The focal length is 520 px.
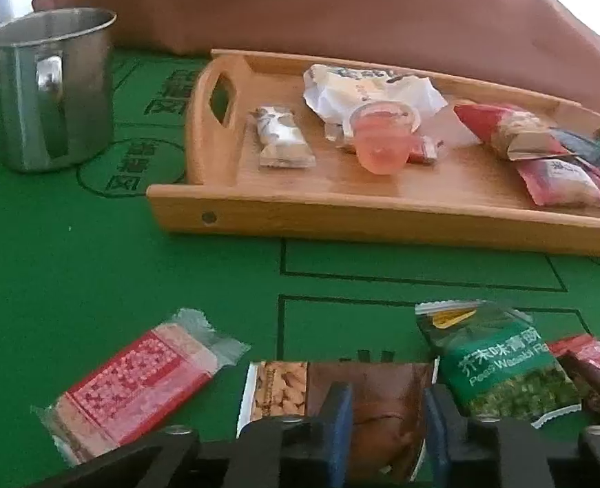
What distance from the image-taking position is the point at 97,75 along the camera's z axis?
0.298 m

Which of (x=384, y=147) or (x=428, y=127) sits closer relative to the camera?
(x=384, y=147)

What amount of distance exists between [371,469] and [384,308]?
0.101 meters

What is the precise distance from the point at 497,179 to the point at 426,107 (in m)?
0.073

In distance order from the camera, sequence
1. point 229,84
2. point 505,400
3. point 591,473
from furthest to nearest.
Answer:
point 229,84
point 505,400
point 591,473

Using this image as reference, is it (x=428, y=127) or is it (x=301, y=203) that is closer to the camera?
(x=301, y=203)

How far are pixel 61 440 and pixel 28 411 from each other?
3.1 cm

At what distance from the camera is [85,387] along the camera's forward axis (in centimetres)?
17.7

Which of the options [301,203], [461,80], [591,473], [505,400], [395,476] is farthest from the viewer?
[461,80]

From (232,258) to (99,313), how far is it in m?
0.073

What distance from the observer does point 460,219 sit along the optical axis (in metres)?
0.264

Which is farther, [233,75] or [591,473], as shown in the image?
[233,75]

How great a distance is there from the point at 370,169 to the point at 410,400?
18.9cm

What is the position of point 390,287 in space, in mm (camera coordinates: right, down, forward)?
(44, 21, 251)

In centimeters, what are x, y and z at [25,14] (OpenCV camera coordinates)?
(-63.0, -50.6, 94.6)

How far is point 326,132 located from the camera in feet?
1.142

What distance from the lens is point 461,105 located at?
381 millimetres

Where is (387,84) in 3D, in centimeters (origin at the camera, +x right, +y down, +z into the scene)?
(6.5, -12.5, 38.5)

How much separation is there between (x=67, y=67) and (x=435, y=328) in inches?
9.82

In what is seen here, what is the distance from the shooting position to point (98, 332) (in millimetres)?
210

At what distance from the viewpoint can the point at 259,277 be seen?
0.248 metres

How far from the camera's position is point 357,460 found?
144 millimetres

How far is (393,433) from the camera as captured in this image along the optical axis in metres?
0.144
